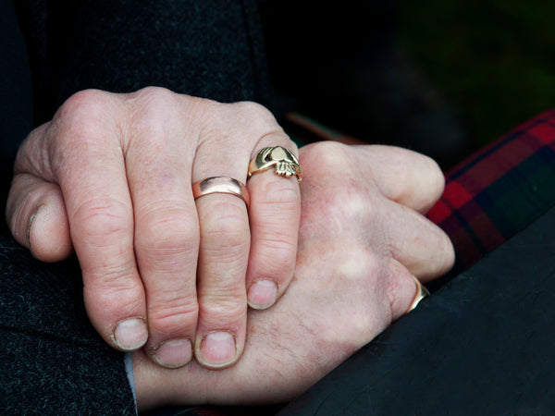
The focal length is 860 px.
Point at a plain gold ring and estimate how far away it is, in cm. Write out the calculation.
Location: (220, 188)
Opposite edges: (192, 186), (248, 191)
Apparent span = √((248 - 192)² + (191 - 186)²) = 56 px
Actual span ≈ 2.1 cm
Distance = focal length × actual span / apparent span = 860 × 2.1 / 56 = 32.2 cm
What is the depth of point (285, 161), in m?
0.343
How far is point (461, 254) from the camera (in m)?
0.455
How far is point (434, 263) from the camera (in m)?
0.396
